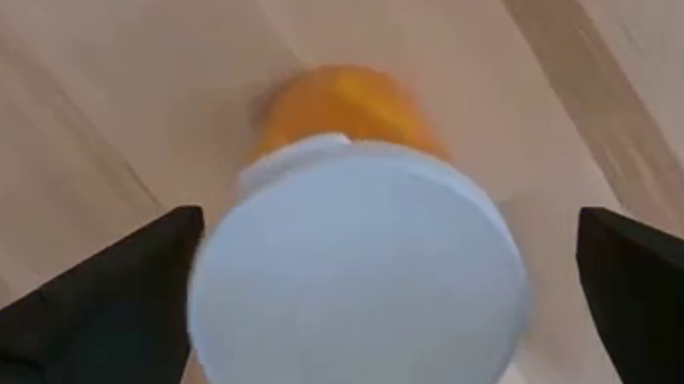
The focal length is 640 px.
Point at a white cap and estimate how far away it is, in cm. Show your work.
Pixel: (353, 286)
Edges: (218, 229), (504, 371)
Size in the image = √((504 − 218)² + (371 − 229)²) = 319 px
Physical size ≈ 4.2 cm
Distance from the camera = focal length × physical size ÷ size in the image = 640 × 4.2 ÷ 319 = 8.4 cm
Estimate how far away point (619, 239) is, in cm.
9.2
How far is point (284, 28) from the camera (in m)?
0.137
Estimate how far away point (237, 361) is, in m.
0.083
